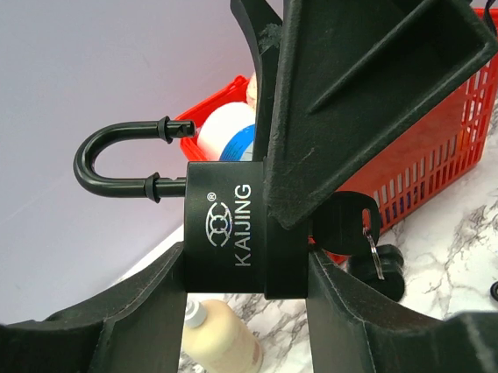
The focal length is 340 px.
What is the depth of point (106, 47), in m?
0.592
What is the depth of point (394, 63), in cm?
10.7
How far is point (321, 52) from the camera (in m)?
0.107
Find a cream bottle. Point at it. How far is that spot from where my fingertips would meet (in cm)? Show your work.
Where the fingertips would meet: at (248, 252), depth ≈ 14.9 cm
Cream bottle: at (218, 341), depth ≈ 40.8 cm
Ahead = object depth − fingertip depth = 40.8 − 14.9 = 25.9 cm
Right of the fingertips ≈ -4.6 cm
Down from the fingertips ≈ 13.9 cm
Straight-line distance = √(ahead² + right² + down²) = √(25.9² + (-4.6)² + 13.9²) = 29.8 cm
